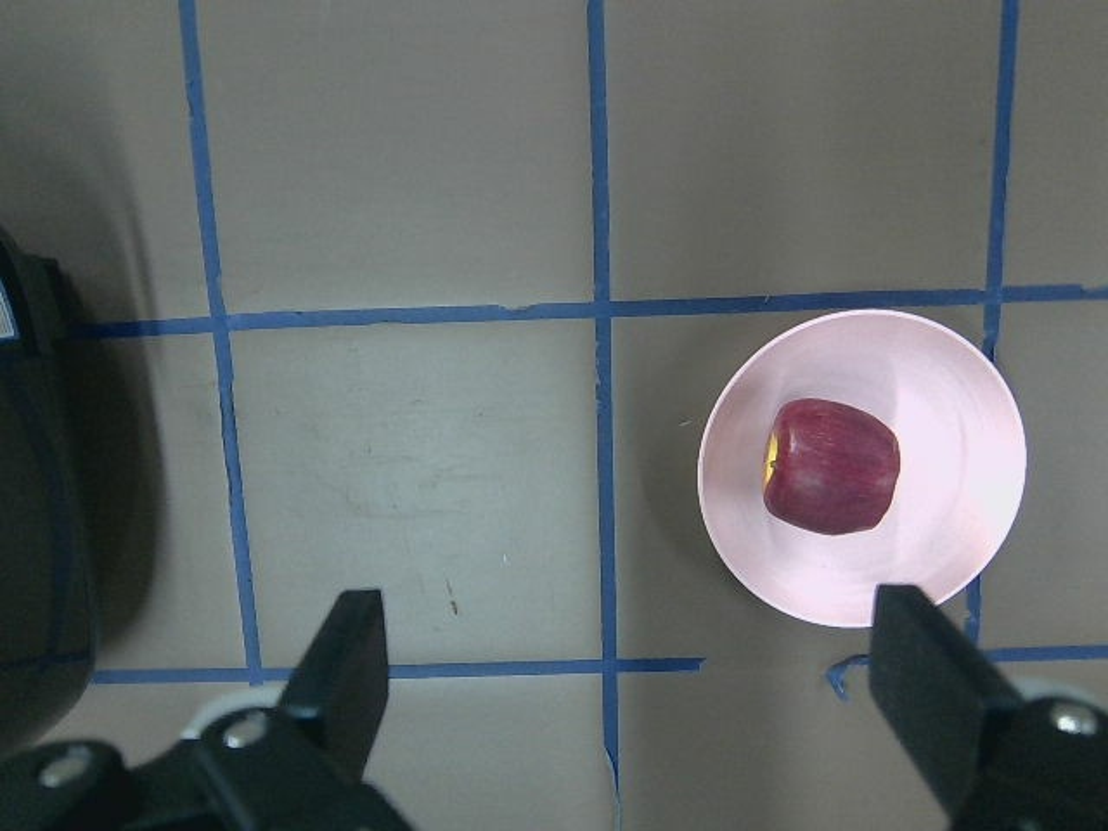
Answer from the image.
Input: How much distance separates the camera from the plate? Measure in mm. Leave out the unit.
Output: 493
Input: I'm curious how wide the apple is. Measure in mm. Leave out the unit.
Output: 71
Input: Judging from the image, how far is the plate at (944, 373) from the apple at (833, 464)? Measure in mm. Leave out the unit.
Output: 114
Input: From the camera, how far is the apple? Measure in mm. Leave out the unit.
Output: 438
